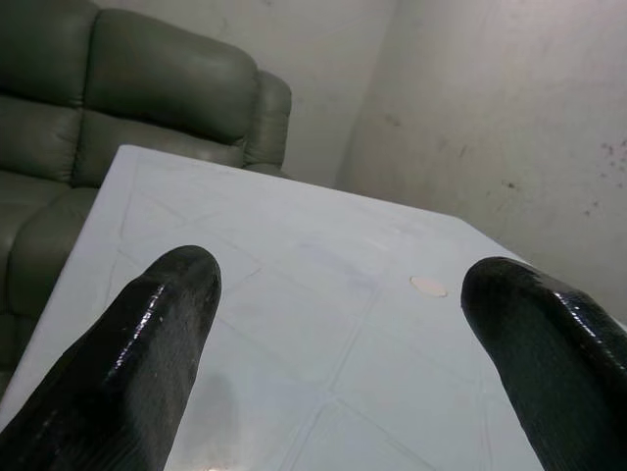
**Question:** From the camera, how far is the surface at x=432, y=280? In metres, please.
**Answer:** Around 0.536 metres

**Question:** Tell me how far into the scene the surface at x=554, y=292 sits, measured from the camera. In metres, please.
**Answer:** Around 0.075 metres

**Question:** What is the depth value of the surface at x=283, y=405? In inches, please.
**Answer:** Around 9.6 inches

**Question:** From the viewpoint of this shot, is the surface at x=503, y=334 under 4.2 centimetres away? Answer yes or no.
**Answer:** No

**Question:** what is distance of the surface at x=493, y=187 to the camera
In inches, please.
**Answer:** Around 42.6 inches

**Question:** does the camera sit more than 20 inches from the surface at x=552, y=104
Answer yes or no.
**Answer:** Yes

